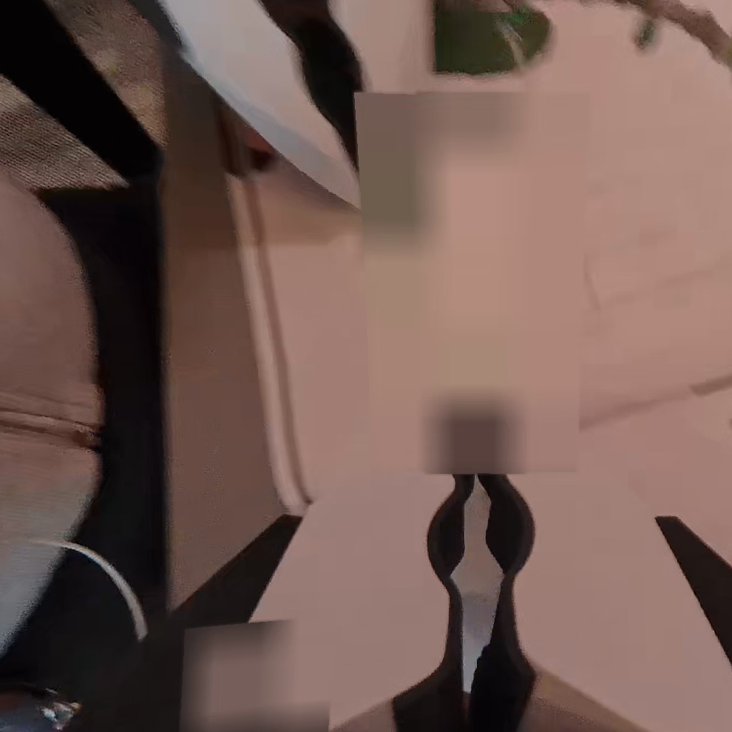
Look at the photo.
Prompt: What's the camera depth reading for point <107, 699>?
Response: Approx. 6.9 cm.

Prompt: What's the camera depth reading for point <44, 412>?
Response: Approx. 27.3 cm.

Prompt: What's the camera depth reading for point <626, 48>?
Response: Approx. 17.1 cm.

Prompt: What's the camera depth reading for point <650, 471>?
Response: Approx. 13.4 cm.

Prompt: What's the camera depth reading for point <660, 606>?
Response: Approx. 6.8 cm.

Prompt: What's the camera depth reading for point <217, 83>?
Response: Approx. 17.6 cm.

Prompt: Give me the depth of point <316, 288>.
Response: Approx. 19.4 cm.

